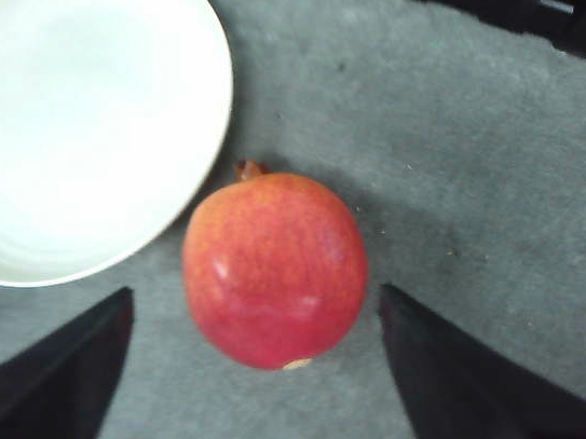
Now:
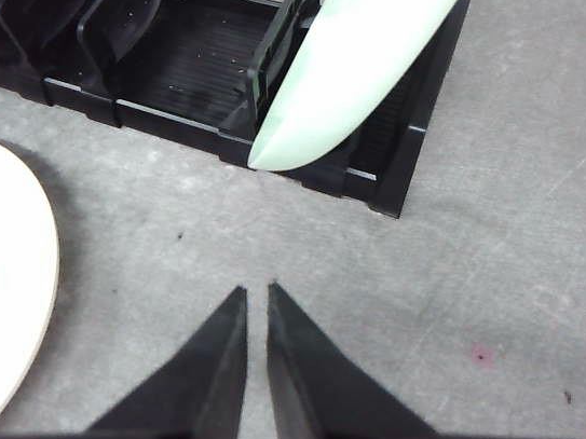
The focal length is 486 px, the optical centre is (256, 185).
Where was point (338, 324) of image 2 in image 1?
[507, 159]
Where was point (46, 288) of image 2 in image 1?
[220, 105]
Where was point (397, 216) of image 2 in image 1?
[585, 56]
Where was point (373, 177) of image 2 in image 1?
[571, 9]
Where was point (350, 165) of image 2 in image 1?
out of view
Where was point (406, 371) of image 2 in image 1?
[576, 208]
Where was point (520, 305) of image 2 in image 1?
out of view
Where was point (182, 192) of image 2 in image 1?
[345, 23]
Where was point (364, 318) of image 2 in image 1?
[536, 156]
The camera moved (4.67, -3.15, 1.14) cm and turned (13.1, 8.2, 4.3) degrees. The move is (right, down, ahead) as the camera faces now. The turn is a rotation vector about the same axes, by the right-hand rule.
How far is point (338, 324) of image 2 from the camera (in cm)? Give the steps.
Match in image 1: (507, 159)
Lens distortion: small
Without the rotation = (507, 159) rotated by (-13.1, -8.2, -4.3) degrees = (428, 254)
Disparity in x = 428 - 338 = 90 px
Pixels from centre = 428 - 256 = 172 px
Depth = (focal length * move right - pixels from centre * move ahead) / disparity = (486 * 4.67 - 172 * 1.14) / 90 = (2269.62 - 196.08) / 90 = 2073.54 / 90 = 23.0 cm
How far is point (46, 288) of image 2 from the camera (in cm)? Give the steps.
Match in image 1: (220, 105)
Lens distortion: small
Without the rotation = (220, 105) rotated by (-13.1, -8.2, -4.3) degrees = (148, 222)
Disparity in x = 148 - 46 = 102 px
Pixels from centre = 148 - 256 = -108 px
Depth = (focal length * move right - pixels from centre * move ahead) / disparity = (486 * 4.67 - (-108) * 1.14) / 102 = (2269.62 - (-123.12)) / 102 = 2392.74 / 102 = 23.5 cm
